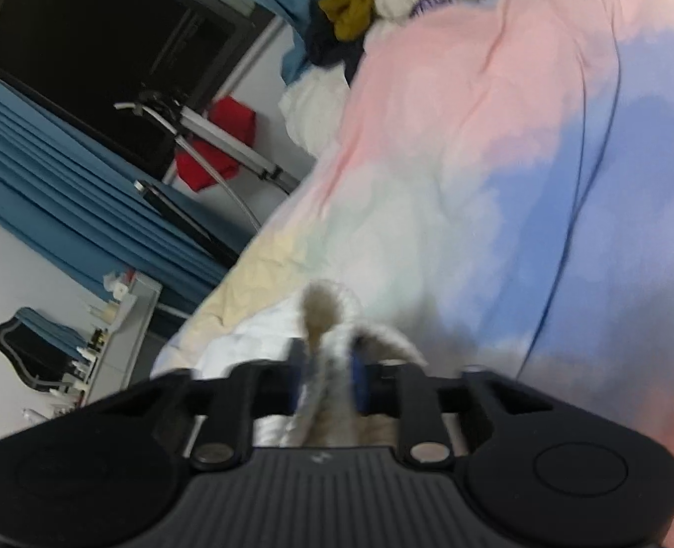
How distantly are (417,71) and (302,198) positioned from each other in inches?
10.20

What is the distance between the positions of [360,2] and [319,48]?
0.239 metres

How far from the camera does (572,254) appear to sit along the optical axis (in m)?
0.176

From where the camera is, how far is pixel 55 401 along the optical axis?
1.398m

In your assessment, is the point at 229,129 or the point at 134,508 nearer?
the point at 134,508

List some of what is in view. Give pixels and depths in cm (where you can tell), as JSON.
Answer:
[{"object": "bed cover", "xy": [540, 173], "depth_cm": 20.7}, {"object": "ribbed band", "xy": [332, 343]}]

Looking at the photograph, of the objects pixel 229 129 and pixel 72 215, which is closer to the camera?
pixel 229 129

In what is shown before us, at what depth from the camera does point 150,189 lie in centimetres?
113.1

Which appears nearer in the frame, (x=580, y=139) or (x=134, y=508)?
(x=134, y=508)

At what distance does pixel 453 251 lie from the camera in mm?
249

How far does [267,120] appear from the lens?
150.4cm

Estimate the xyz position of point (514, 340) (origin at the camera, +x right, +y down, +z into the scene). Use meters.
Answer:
(0.095, 0.036, 0.181)

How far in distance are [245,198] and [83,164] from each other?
2.839 ft

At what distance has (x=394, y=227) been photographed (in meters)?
0.321

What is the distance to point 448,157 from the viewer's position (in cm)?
28.0

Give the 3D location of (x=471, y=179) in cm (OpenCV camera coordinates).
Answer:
(9.9, -6.8, 25.4)

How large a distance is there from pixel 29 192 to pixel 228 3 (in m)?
1.477

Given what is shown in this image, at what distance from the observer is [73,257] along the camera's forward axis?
1.804 meters
